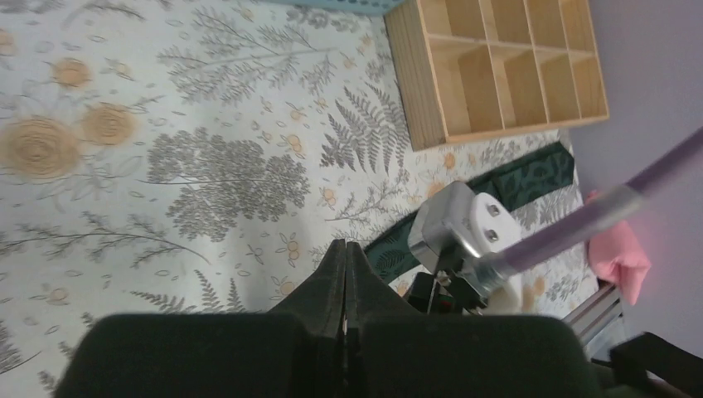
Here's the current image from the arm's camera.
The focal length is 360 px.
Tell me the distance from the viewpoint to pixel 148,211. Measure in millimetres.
255
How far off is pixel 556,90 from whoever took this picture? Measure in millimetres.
564
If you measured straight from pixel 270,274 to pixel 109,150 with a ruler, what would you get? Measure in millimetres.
150
